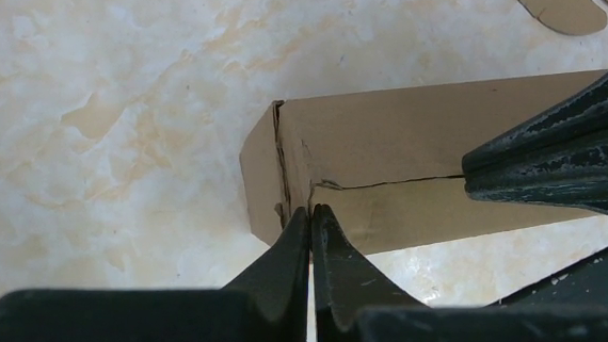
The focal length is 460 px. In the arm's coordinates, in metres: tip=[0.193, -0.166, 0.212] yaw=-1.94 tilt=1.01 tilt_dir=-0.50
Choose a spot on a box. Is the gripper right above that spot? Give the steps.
Box: at (357, 151)
Going straight down, the gripper lands at: (256, 216)
Offset right in the image ~ 0.014 m
Offset up in the image ~ 0.022 m
Image right, in the arm's axes = (cos(yaw), sin(yaw)) = (cos(-1.94), sin(-1.94)) = (-0.361, -0.933)
Image up, in the arm's axes = (-sin(yaw), cos(yaw)) = (0.933, -0.361)
Move = offset right * image right + offset up * image up = 0.014 * (-0.361, -0.933) + 0.022 * (0.933, -0.361) = (0.015, -0.021) m
Target = tip + move = (0.193, -0.166) + (0.015, -0.021) = (0.208, -0.187) m
Length of the move = sqrt(0.015**2 + (-0.021)**2) = 0.026 m
Lined up (within 0.02 m)? 0.026 >= 0.02, so no
